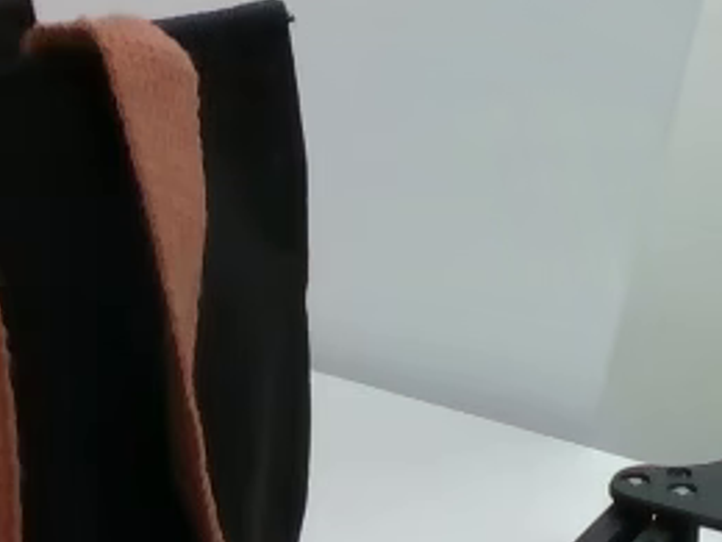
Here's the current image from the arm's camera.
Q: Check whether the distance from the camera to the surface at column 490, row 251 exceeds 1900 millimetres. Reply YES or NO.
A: NO.
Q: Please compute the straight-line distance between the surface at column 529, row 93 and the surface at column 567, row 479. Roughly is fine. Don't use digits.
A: One hundred ninety-eight millimetres.
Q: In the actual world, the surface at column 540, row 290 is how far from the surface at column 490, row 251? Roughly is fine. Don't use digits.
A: Thirty-two millimetres.
